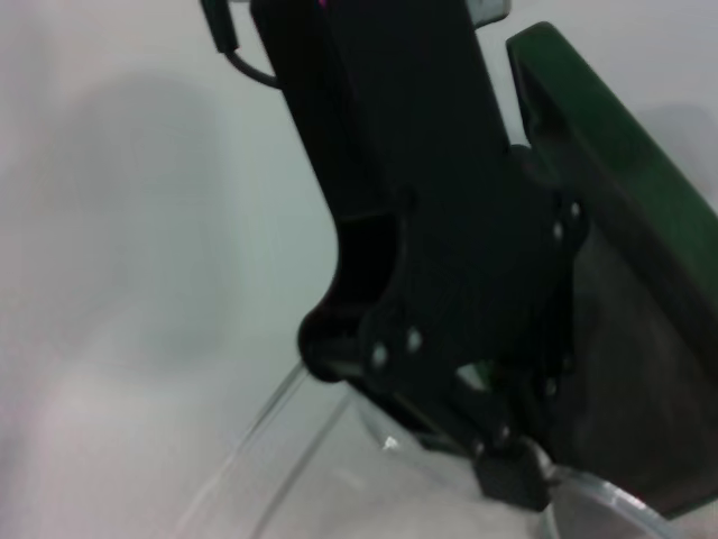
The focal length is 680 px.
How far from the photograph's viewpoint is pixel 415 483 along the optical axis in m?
0.244

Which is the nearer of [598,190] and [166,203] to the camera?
[598,190]

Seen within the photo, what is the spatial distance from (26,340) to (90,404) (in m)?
0.043

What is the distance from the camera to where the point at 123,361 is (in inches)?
10.77

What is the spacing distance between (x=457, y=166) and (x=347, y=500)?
134 mm

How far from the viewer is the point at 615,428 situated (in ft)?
0.765

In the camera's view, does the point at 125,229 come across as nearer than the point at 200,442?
No

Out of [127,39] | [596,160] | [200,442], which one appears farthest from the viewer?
[127,39]

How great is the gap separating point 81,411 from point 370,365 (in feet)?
0.527

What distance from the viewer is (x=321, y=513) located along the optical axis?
0.239 m

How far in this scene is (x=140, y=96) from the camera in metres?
0.357

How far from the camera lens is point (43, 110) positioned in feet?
1.158

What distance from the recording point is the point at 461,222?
167mm

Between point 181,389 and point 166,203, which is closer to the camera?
point 181,389

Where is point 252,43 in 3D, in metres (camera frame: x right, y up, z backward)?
(-0.063, 0.127, -0.379)

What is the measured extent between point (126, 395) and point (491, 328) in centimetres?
15.9

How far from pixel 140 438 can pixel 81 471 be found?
2.3 cm

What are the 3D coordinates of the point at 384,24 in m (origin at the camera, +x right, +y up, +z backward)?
(0.004, 0.056, -0.155)

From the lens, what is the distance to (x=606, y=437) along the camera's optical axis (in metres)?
0.232

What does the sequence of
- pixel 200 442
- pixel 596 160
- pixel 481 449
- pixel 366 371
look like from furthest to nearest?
pixel 200 442
pixel 596 160
pixel 481 449
pixel 366 371

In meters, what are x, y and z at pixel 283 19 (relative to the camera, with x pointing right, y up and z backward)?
(-0.018, 0.056, -0.151)

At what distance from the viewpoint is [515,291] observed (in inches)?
6.97

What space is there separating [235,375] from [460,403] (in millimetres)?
127
